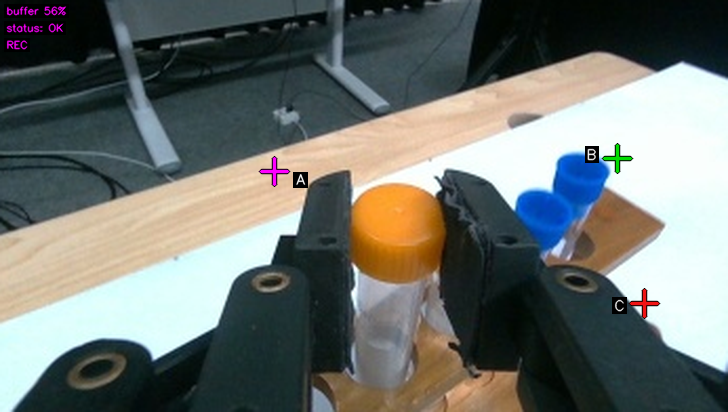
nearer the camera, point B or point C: point C
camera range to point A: 370 mm
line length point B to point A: 284 mm
